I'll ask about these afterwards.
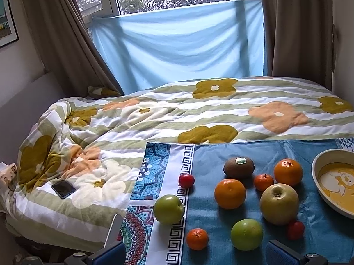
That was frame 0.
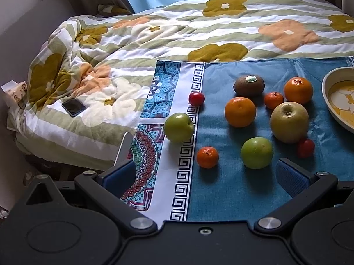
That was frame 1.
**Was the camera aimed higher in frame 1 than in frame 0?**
no

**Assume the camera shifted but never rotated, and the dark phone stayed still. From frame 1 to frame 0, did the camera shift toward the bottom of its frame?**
no

